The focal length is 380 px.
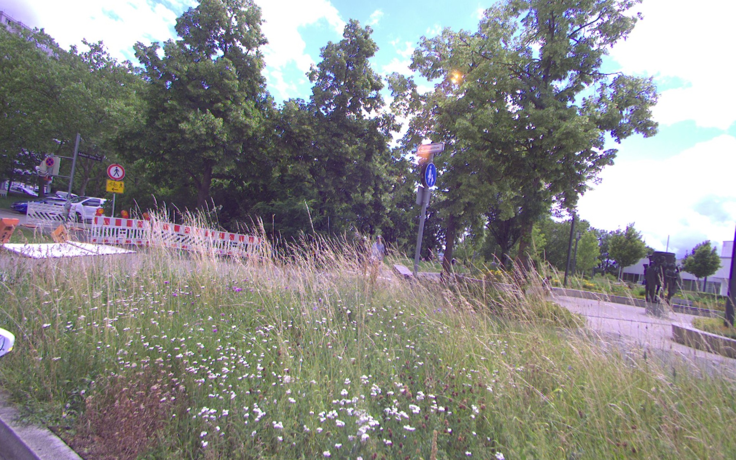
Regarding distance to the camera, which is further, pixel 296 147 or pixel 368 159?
pixel 368 159

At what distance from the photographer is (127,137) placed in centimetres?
1564

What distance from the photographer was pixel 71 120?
28649mm

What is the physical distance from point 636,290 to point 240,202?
30.1 metres

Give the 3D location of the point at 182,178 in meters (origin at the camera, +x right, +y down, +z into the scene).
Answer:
(-9.23, -2.93, 18.62)

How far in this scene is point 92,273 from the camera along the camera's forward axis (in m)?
4.86

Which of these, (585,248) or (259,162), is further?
(585,248)

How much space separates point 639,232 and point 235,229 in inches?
1246

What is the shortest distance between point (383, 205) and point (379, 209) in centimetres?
360

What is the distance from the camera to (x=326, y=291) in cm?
572

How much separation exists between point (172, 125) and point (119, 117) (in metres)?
2.47

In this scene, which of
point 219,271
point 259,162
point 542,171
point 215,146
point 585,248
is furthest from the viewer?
point 585,248

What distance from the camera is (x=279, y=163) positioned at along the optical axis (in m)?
18.0

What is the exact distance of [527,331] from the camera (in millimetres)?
6443

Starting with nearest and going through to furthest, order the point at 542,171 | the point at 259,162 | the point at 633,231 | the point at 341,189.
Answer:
1. the point at 542,171
2. the point at 259,162
3. the point at 341,189
4. the point at 633,231

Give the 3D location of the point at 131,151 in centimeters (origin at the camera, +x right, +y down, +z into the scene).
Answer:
(-989, -355, 1572)

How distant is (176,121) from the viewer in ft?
51.5

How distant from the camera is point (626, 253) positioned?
30635mm

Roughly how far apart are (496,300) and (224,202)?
15206mm

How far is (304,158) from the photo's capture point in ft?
58.6

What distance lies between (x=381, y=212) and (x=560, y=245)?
61.2 m

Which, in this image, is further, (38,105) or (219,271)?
(38,105)

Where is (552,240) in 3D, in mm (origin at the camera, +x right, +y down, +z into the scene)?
(36958, 47, 76482)
